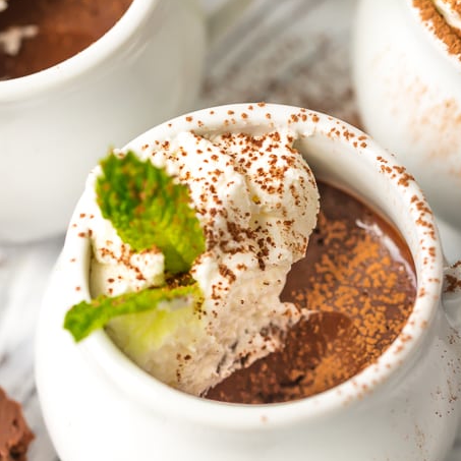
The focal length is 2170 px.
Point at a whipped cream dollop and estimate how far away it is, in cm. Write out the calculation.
Location: (232, 262)
Endpoints: (161, 380), (271, 133)
Span in the image = √((271 − 161)² + (380 − 133)²) = 270 px
True span ≈ 4.7 cm
Distance = focal length × true span ÷ span in the image = 2170 × 4.7 ÷ 270 = 37.8 cm
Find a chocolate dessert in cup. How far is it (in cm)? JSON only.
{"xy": [242, 319], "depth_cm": 37.9}
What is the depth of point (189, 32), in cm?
42.7
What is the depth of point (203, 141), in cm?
38.2
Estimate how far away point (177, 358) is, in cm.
37.1
